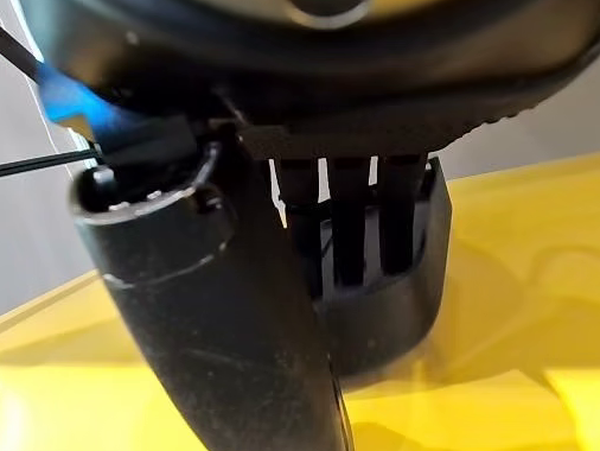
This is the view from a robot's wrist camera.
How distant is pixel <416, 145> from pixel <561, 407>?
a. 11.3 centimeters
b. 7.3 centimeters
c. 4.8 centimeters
a.
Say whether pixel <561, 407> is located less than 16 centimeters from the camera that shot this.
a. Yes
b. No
a.
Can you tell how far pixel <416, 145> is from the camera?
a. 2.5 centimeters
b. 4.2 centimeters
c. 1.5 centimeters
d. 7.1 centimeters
d.
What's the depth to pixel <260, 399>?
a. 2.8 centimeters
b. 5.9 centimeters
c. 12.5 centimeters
b.
